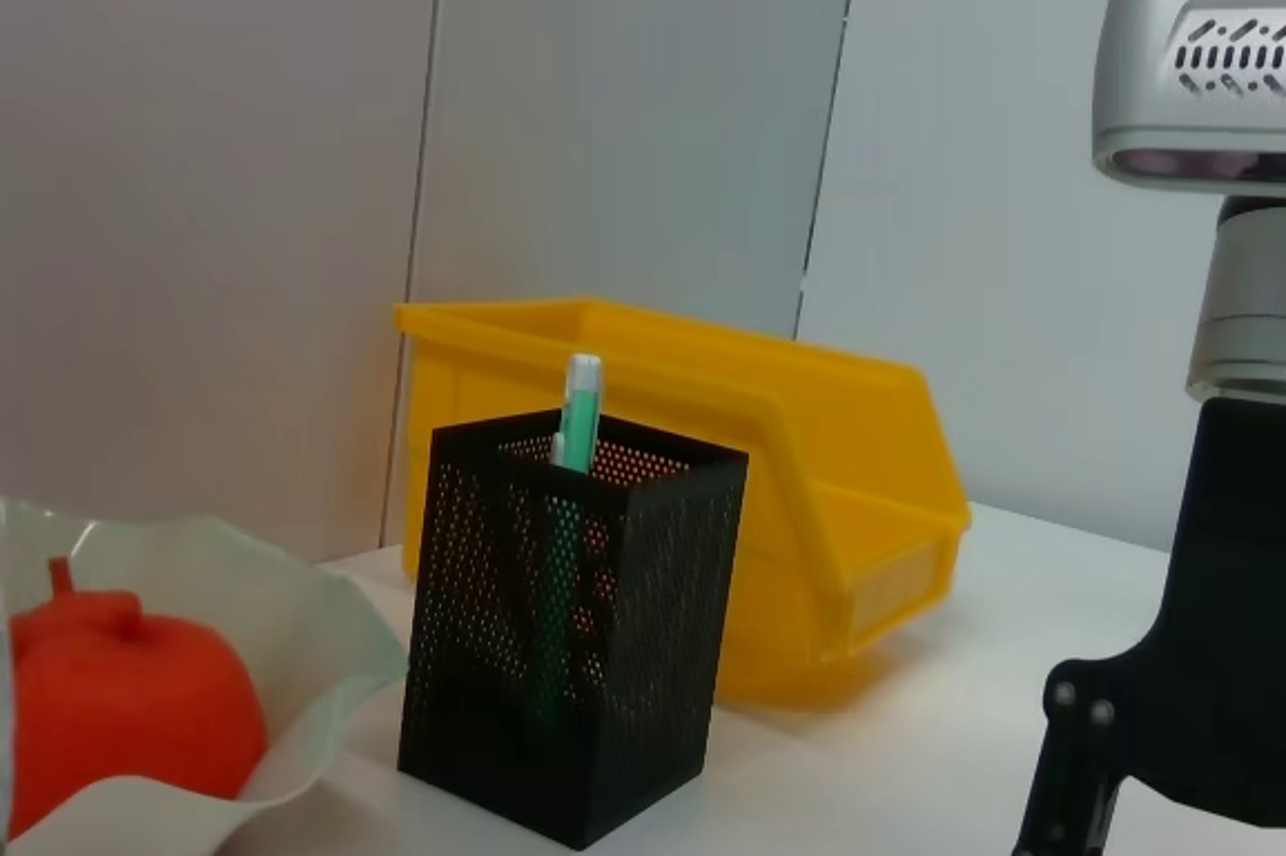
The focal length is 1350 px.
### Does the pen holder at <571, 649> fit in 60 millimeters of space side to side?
No.

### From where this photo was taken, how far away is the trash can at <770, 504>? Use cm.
48.9 centimeters.

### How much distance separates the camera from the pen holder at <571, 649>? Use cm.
38.6 centimeters.

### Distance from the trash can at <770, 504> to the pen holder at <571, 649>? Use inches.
4.9 inches.

